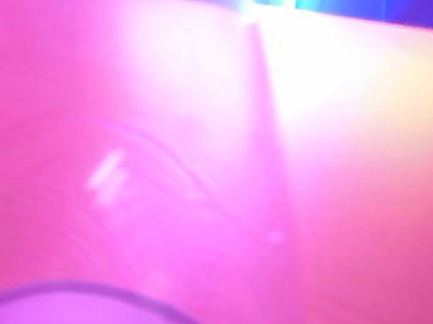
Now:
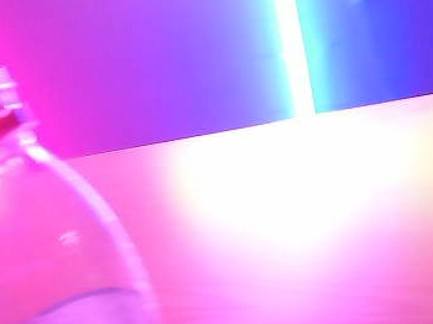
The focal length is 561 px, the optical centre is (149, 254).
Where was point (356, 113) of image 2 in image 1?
[412, 55]
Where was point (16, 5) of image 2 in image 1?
out of view
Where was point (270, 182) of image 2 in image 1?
[294, 125]
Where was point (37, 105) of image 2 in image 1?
out of view
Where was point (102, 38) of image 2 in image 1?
out of view
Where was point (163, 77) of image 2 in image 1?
out of view
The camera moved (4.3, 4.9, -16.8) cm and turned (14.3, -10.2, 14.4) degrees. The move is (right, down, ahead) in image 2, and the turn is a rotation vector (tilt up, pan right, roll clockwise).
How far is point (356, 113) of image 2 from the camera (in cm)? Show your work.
Same point in image 1: (412, 55)
Lens distortion: small
Without the rotation = (412, 55) rotated by (-14.3, 10.2, -14.4) degrees = (476, 119)
Disparity in x = 476 − 356 = 120 px
Pixels from centre = 476 − 149 = 327 px
Depth = (focal length × move right − pixels from centre × move ahead) ÷ disparity = (561 × 4.3 − 327 × (-16.8)) ÷ 120 = (2412.3 − (-5493.6)) ÷ 120 = 7905.9 ÷ 120 = 65.9 cm
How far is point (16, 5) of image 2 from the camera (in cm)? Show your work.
Same point in image 1: out of view, so can't triangulate
Depth ≈ 213.4 cm
